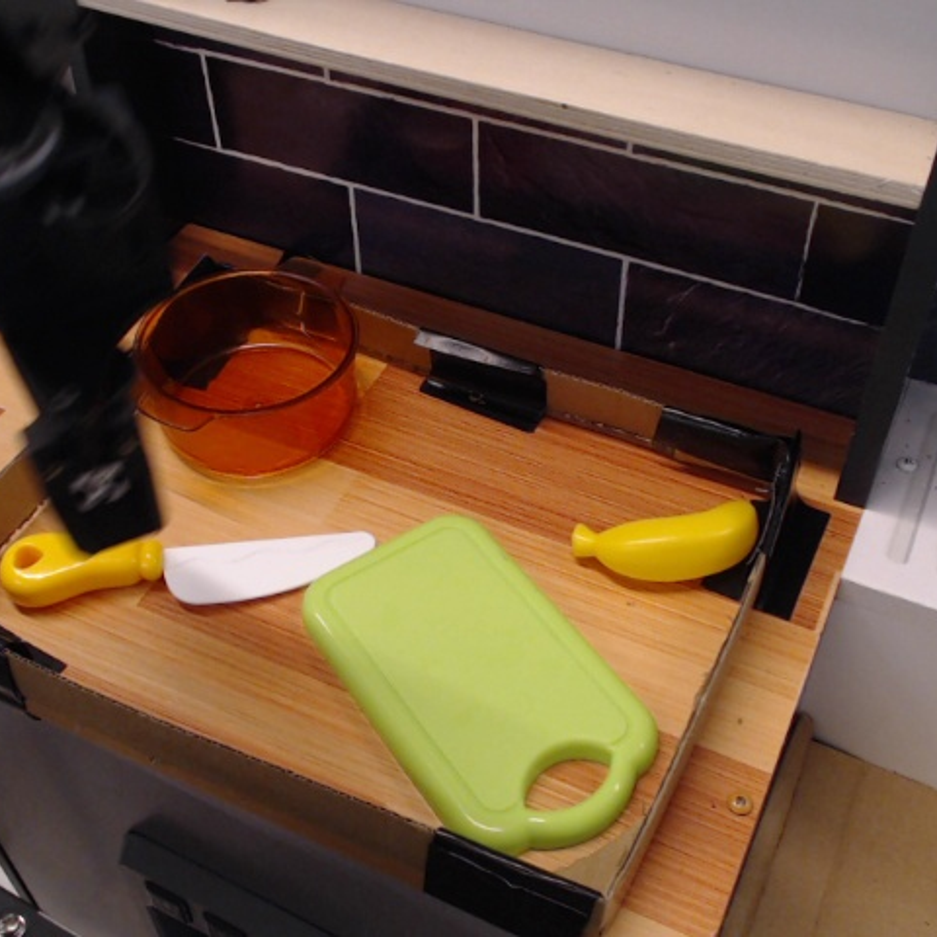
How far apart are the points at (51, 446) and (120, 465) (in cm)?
1.9
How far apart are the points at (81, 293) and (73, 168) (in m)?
0.04
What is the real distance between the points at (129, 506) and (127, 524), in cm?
0.7
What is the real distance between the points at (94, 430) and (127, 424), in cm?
0.9
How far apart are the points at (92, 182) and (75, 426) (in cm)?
5.7
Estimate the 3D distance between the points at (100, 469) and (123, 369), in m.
0.09
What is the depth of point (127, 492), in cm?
32.2
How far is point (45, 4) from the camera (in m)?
0.26
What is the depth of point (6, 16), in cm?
24.4
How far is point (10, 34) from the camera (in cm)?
24.8
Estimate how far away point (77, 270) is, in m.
0.29
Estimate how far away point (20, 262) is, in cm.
28.5
